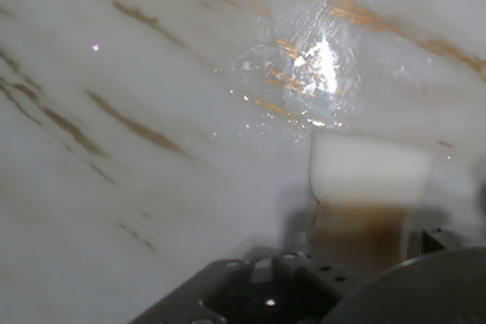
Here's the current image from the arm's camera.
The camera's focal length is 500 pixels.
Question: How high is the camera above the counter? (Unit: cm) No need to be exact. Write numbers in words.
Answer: Thirty-one centimetres.

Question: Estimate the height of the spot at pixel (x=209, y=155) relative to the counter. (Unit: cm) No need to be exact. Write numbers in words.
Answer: Zero centimetres.

